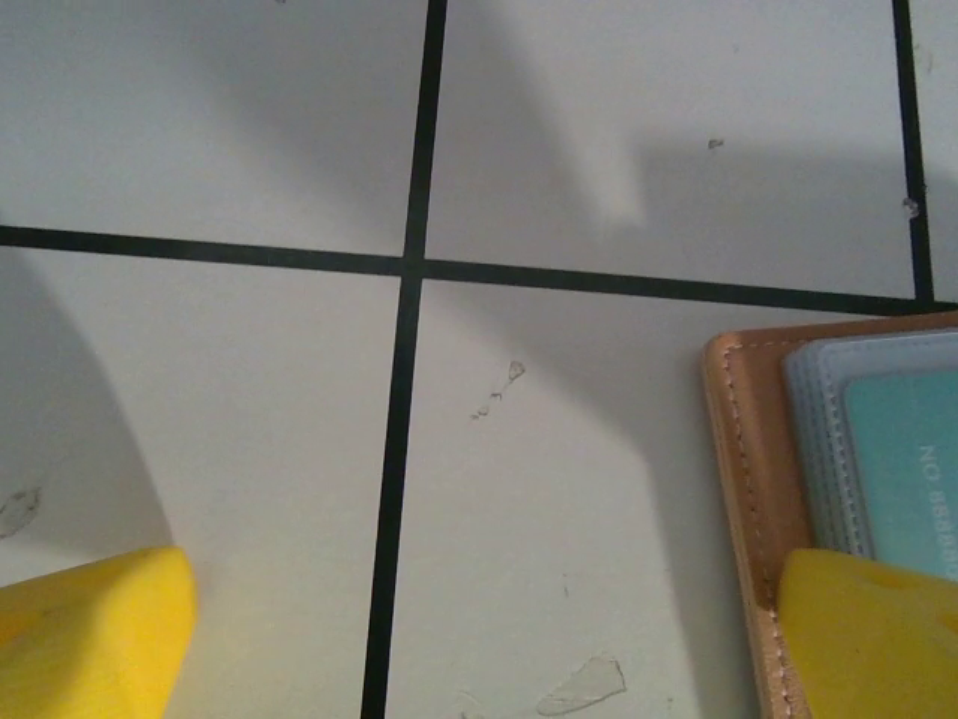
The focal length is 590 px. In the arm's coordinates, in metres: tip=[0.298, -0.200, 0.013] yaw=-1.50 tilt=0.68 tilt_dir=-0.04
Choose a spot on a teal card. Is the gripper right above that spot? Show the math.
Teal card: at (903, 415)
Spot straight below the gripper: (481, 572)
Offset right in the image ≈ 0.069 m
Offset up in the image ≈ 0.025 m
Image right, in the arm's axes = (cos(yaw), sin(yaw)) = (cos(-1.50), sin(-1.50)) = (0.071, -0.997)
Image up, in the arm's axes = (-sin(yaw), cos(yaw)) = (0.997, 0.071)
Move = offset right · image right + offset up · image up = 0.069 · (0.071, -0.997) + 0.025 · (0.997, 0.071) = (0.030, -0.067) m
Goal = tip + move = (0.298, -0.200) + (0.030, -0.067) = (0.328, -0.267) m
Distance to move = √(0.030² + (-0.067)²) = 0.073 m
Lined up (within 0.02 m)? 0.073 ≥ 0.02, so no
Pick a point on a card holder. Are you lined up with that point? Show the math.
Card holder: at (746, 393)
Spot straight below the gripper: (481, 572)
Offset right in the image ≈ 0.046 m
Offset up in the image ≈ 0.030 m
Image right, in the arm's axes = (cos(yaw), sin(yaw)) = (cos(-1.50), sin(-1.50)) = (0.071, -0.997)
Image up, in the arm's axes = (-sin(yaw), cos(yaw)) = (0.997, 0.071)
Move = offset right · image right + offset up · image up = 0.046 · (0.071, -0.997) + 0.030 · (0.997, 0.071) = (0.033, -0.044) m
Goal = tip + move = (0.298, -0.200) + (0.033, -0.044) = (0.331, -0.244) m
Distance to move = √(0.033² + (-0.044)²) = 0.055 m
Lined up (within 0.02 m)? 0.055 ≥ 0.02, so no
